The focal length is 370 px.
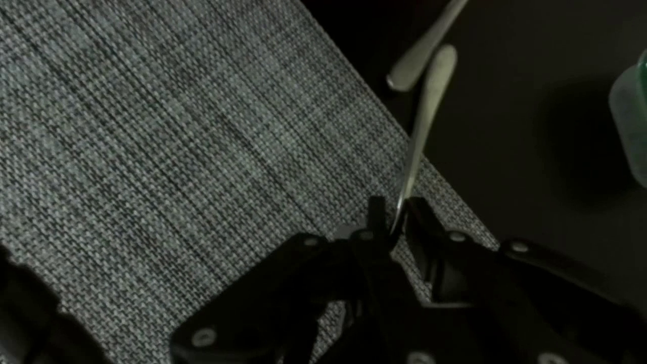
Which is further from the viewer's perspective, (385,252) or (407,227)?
(407,227)

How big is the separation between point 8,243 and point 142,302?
5.1cm

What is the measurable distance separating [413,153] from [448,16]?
0.256 ft

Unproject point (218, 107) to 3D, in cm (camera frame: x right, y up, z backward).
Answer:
(-4.7, 3.3, -16.1)

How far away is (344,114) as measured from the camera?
176 millimetres

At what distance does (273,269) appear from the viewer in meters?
0.108

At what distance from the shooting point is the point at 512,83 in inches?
8.05

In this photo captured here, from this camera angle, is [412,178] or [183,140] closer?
[183,140]

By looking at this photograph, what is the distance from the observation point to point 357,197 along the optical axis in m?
0.173

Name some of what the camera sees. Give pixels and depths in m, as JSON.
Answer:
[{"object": "grey mat", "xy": [202, 126], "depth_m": 0.158}, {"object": "slim silver utensil", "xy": [426, 116], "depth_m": 0.186}]

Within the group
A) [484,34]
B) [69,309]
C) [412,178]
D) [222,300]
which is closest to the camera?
[222,300]

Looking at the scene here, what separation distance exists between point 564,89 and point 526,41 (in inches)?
1.41

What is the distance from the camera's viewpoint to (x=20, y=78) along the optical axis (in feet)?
0.464

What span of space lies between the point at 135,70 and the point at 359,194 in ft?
0.359

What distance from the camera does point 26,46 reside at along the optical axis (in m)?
0.143

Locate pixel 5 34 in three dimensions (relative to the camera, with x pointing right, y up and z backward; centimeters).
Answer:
(-12.2, 5.7, -14.2)

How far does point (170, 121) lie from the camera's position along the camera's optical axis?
6.08 inches

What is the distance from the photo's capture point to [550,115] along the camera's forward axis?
20.9 cm
